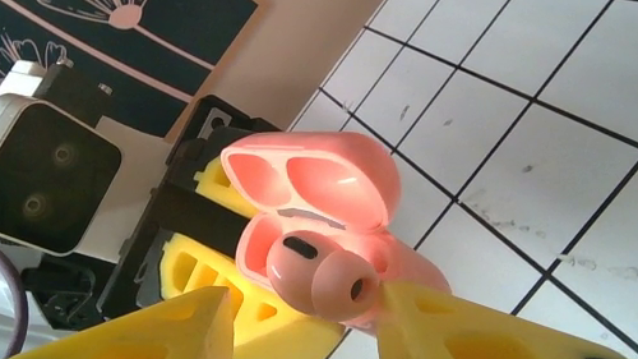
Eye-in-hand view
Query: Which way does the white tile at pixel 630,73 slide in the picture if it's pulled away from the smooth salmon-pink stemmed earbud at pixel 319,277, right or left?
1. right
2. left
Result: 1. right
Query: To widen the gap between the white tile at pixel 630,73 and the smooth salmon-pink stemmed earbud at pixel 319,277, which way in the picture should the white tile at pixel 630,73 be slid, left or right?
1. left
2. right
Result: 2. right
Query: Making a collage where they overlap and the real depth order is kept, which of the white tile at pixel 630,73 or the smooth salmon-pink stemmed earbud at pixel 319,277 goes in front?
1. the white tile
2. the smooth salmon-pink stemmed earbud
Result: 2. the smooth salmon-pink stemmed earbud
